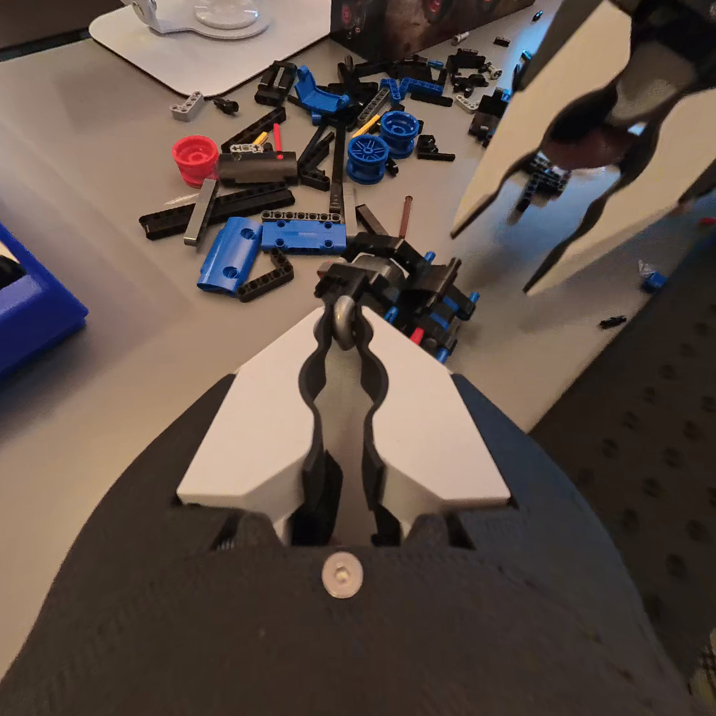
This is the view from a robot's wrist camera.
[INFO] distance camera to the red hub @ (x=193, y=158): 22.6 cm.
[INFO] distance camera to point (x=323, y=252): 22.2 cm.
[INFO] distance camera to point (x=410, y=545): 5.8 cm.
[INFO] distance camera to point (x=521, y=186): 27.2 cm.
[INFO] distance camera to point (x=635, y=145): 15.2 cm.
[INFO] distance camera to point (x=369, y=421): 8.1 cm.
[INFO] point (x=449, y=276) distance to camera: 15.9 cm.
